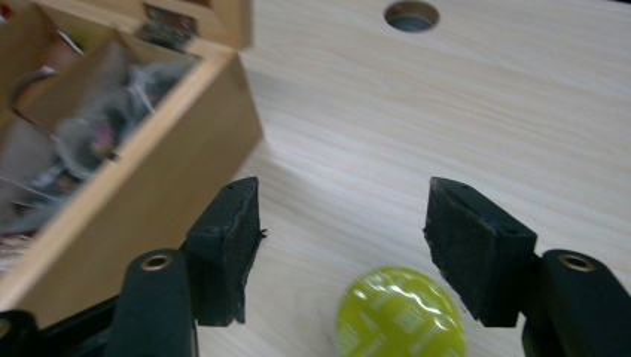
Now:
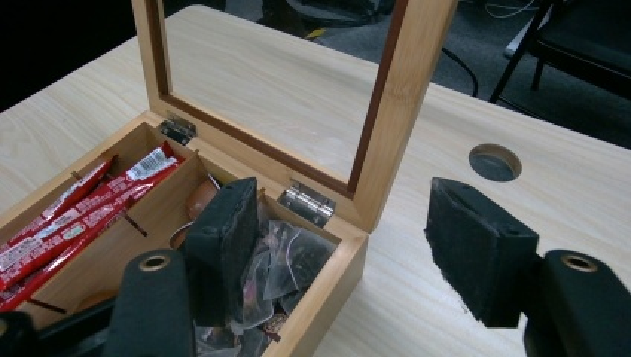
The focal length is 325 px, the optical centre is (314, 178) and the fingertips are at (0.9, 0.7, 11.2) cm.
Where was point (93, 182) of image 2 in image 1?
out of view
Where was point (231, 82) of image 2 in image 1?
out of view
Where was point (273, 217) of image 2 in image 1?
[134, 61]
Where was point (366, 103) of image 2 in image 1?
out of view
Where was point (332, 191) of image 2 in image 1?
[189, 3]
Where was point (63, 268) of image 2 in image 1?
out of view
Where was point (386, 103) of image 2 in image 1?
out of view
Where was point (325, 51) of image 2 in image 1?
out of view
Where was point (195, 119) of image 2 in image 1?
out of view
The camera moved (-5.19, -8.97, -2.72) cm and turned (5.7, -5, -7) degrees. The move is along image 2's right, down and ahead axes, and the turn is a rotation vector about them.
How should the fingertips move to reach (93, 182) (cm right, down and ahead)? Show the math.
In image 1: out of view, so can't triangulate
Estimated depth ≈ 24.6 cm
Right of the camera ≈ -17.0 cm
Down from the camera ≈ 0.3 cm
From the fingertips = (right, down, depth) − fingertips = (-17.0, 0.3, 24.6) − (0.9, 0.7, 11.2) = (-17.9, -0.4, 13.4) cm
Would the fingertips close on that exact spot? no
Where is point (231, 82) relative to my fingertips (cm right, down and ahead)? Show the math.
In image 1: out of view, so can't triangulate
Estimated depth ≈ 23.2 cm
Right of the camera = (x − centre x) × depth / focal length = (231 − 314) × 23.2 / 325 = -5.9 cm
Down from the camera = (y − centre y) × depth / focal length = (82 − 178) × 23.2 / 325 = -6.9 cm
From the fingertips = (right, down, depth) − fingertips = (-5.9, -6.9, 23.2) − (0.9, 0.7, 11.2) = (-6.8, -7.6, 12.0) cm
Would the fingertips close on that exact spot? no
